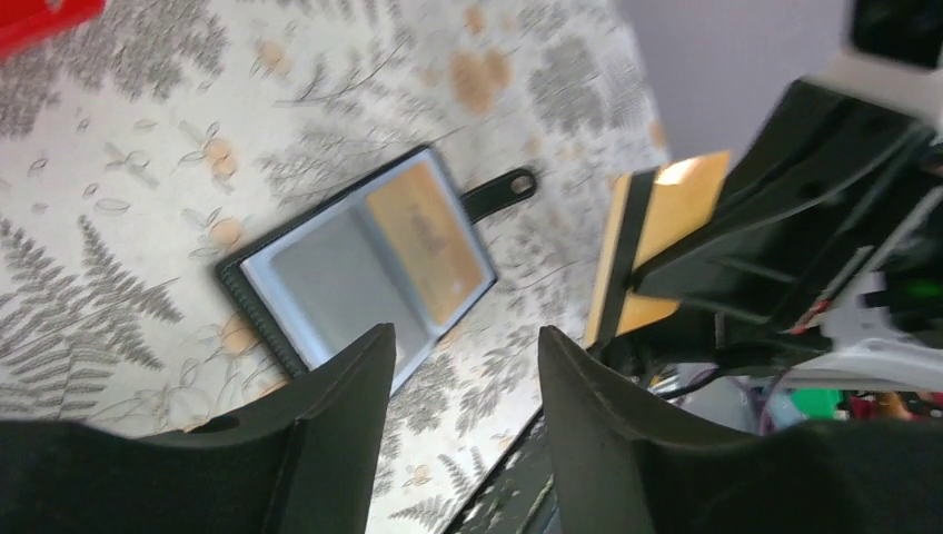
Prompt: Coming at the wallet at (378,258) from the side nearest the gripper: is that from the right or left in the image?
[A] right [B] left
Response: [A]

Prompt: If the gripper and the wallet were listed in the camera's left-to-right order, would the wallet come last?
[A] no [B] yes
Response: [A]

